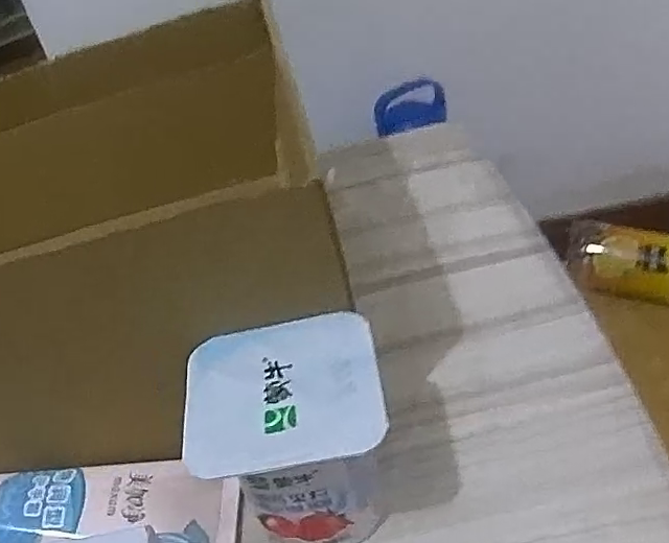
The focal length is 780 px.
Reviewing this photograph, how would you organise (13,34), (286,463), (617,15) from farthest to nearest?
1. (13,34)
2. (617,15)
3. (286,463)

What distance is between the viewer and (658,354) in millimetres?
906

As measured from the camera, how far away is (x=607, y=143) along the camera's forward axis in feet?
3.373

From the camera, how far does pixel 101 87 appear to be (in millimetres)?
421

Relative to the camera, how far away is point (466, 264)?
37.7cm

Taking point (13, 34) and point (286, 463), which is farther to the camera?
point (13, 34)

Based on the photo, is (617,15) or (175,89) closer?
(175,89)

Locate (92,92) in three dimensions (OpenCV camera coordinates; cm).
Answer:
(-13.1, -10.5, 42.1)

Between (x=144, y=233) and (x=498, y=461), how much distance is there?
0.494ft

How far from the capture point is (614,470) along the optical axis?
0.883ft

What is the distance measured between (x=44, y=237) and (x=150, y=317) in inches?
9.52

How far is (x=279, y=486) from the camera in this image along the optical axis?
0.235 meters

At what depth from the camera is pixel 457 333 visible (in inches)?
13.41

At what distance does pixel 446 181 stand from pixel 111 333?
0.237 meters

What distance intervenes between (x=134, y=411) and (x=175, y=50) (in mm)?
224

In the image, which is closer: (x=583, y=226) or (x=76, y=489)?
(x=76, y=489)

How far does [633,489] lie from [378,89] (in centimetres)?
76.5

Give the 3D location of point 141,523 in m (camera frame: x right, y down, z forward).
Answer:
(-0.068, 0.090, 0.262)

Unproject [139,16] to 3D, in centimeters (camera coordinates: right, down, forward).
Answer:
(-23.8, -34.6, 97.8)

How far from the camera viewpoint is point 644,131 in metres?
1.017

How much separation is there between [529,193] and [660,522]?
85.3 centimetres

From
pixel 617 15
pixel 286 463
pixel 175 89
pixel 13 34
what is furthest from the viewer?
pixel 13 34

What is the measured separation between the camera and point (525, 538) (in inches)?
9.98
